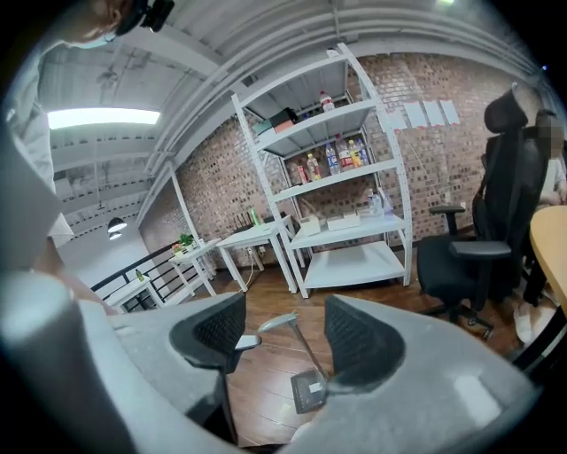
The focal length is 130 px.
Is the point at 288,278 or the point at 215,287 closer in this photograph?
the point at 288,278

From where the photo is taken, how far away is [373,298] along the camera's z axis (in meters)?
0.925

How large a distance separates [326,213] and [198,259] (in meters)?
2.489

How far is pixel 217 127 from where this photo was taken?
1.583 metres

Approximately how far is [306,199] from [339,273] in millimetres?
887

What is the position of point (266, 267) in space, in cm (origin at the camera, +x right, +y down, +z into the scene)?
(-28.9, 62.1, 211.4)

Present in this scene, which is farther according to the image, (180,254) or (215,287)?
(215,287)

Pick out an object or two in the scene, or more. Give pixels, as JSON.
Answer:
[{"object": "dustpan", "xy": [309, 391]}]

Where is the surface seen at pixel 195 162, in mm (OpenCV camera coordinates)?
(-1541, -1155, 1939)

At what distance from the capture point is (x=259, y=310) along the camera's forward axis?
4.145 feet

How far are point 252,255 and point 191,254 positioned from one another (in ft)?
3.019

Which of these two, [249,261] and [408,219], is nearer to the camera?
[408,219]

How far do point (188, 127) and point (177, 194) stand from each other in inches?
48.69

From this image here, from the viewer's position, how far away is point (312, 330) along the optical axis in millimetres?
873

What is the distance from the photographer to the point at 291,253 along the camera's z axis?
1118 mm

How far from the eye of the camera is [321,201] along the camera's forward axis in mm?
1490

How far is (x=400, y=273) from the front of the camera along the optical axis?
0.848 m

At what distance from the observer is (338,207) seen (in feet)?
4.727
